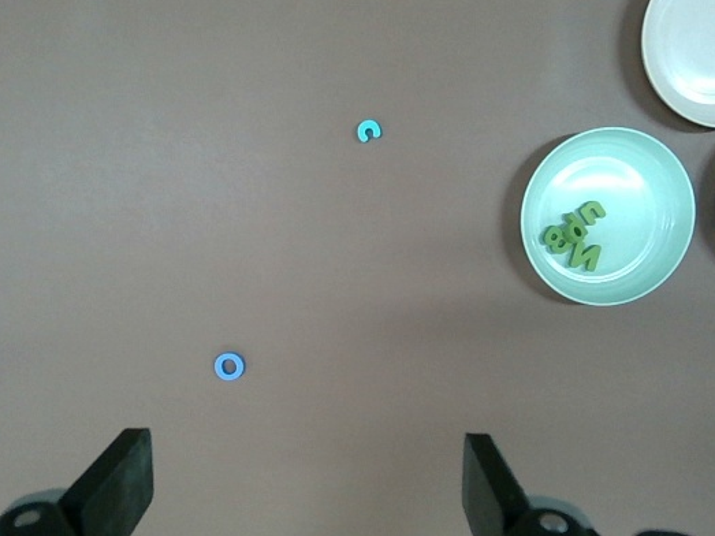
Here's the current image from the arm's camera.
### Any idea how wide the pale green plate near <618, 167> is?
19.6 cm

